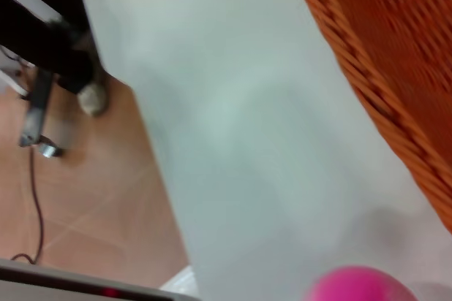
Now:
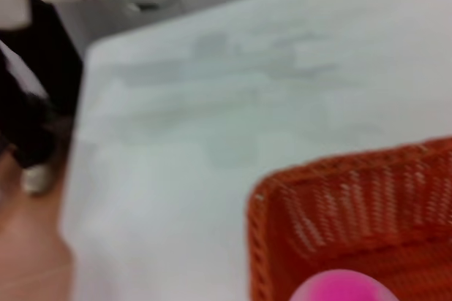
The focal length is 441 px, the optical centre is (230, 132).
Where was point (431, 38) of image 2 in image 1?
out of view
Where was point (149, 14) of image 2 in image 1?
out of view
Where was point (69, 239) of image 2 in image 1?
[119, 74]
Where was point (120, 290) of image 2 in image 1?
[181, 90]
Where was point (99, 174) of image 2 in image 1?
[123, 11]
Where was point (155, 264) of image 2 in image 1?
[205, 56]
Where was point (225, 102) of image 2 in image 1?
out of view
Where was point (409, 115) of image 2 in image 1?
out of view
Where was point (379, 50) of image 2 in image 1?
out of view
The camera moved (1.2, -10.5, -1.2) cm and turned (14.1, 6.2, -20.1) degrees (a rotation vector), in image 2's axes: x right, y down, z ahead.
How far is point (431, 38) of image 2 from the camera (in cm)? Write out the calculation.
Match in image 1: out of view, so can't triangulate
Depth by eye ≈ 56.6 cm
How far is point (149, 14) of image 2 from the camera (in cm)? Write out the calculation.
Match in image 1: out of view, so can't triangulate
Depth by eye ≈ 167.8 cm
